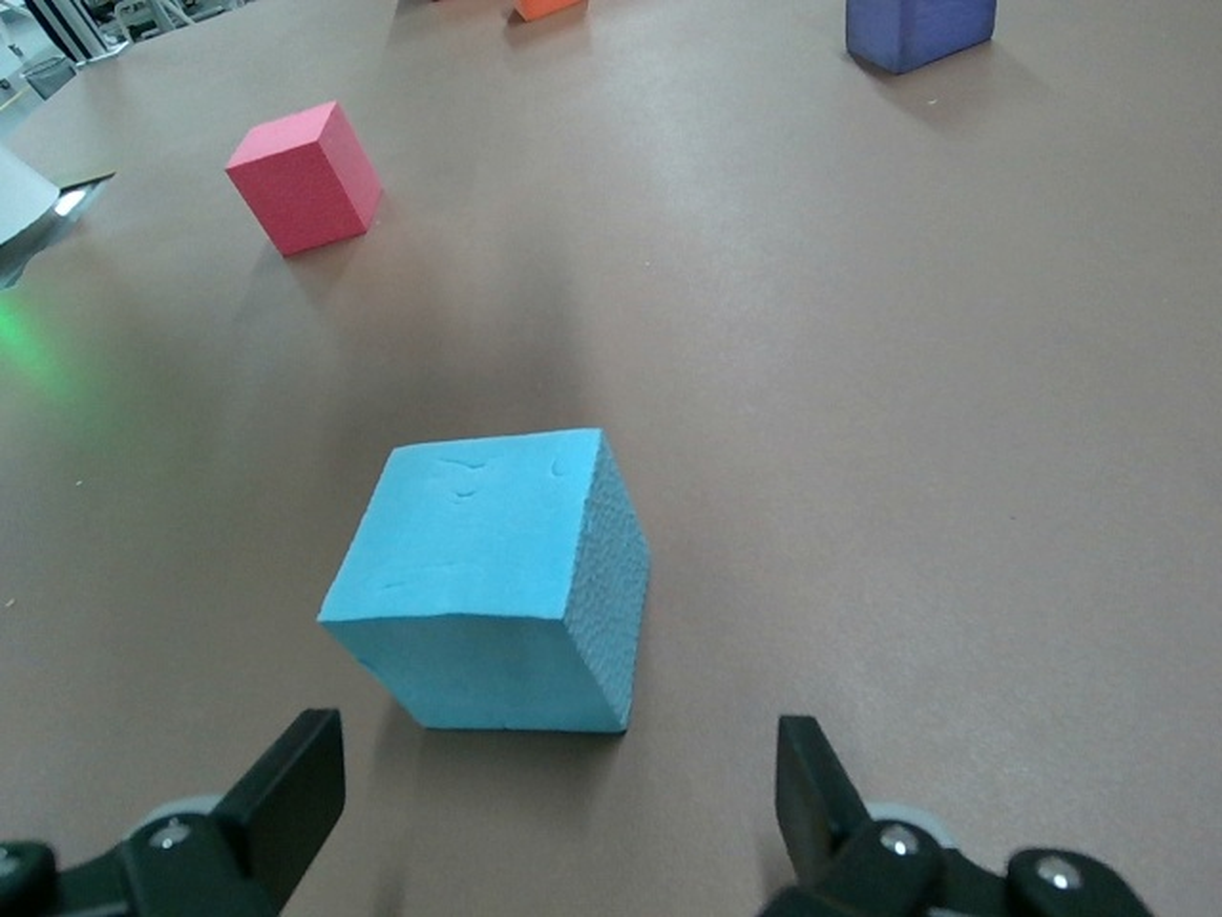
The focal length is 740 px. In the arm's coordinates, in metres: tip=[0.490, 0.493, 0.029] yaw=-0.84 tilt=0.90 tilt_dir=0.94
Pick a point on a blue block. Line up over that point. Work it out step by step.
Blue block: pixel (898, 37)
Where the gripper would land: (610, 788)
Error right in the picture ≈ 0.170 m
Error up in the picture ≈ 0.366 m
Picture right, in the arm's axes = (cos(yaw), sin(yaw)) = (cos(-0.84), sin(-0.84)) = (0.667, -0.745)
Picture up, in the arm's axes = (-sin(yaw), cos(yaw)) = (0.745, 0.667)
Move = error right * picture right + error up * picture up = 0.170 * (0.667, -0.745) + 0.366 * (0.745, 0.667) = (0.386, 0.117) m
Target = tip + move = (0.490, 0.493) + (0.386, 0.117) = (0.876, 0.610) m
Length of the move = sqrt(0.386^2 + 0.117^2) = 0.403 m
Lined up before moving (within 0.02 m)? 0.403 >= 0.02, so no
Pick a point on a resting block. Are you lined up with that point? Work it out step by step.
Resting block: pixel (485, 593)
Where the gripper would land: (610, 788)
Error right in the picture ≈ -0.013 m
Error up in the picture ≈ 0.025 m
Picture right, in the arm's axes = (cos(yaw), sin(yaw)) = (cos(-0.84), sin(-0.84)) = (0.667, -0.745)
Picture up, in the arm's axes = (-sin(yaw), cos(yaw)) = (0.745, 0.667)
Move = error right * picture right + error up * picture up = -0.013 * (0.667, -0.745) + 0.025 * (0.745, 0.667) = (0.010, 0.026) m
Target = tip + move = (0.490, 0.493) + (0.010, 0.026) = (0.500, 0.519) m
Length of the move = sqrt(0.010^2 + 0.026^2) = 0.028 m
Lined up (within 0.02 m)? 0.028 >= 0.02, so no
